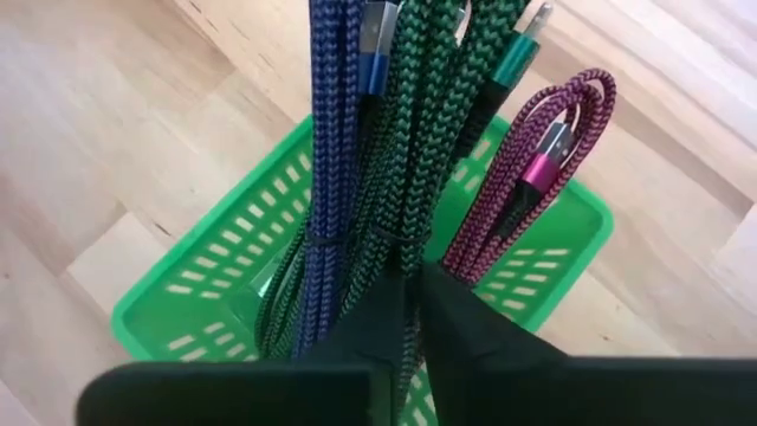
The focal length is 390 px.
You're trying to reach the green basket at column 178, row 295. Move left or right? To bring the tool in line with the green basket at column 178, row 295, nudge it left.
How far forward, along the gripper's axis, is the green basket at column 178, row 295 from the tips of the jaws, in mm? To be level with the green basket at column 178, row 295, the gripper must still advance 30 mm.
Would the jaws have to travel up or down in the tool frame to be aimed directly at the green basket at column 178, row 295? To aim directly at the green basket at column 178, row 295, the end effector must shift, in its own frame, down.
